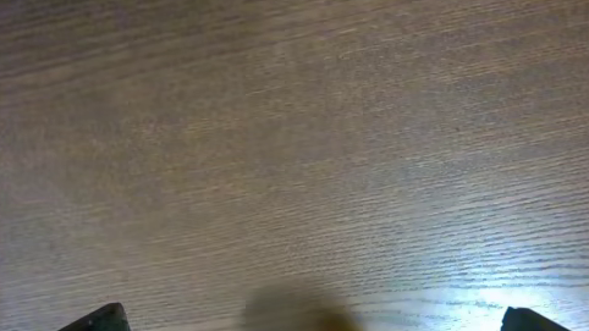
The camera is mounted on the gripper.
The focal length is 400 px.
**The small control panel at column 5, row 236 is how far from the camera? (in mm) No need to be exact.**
I'd need a view that shows the small control panel, and this one doesn't.

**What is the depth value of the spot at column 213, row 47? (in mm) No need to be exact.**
210 mm.

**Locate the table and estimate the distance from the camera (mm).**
column 324, row 109, 211 mm

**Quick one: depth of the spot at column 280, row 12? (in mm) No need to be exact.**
I'd estimate 206 mm.

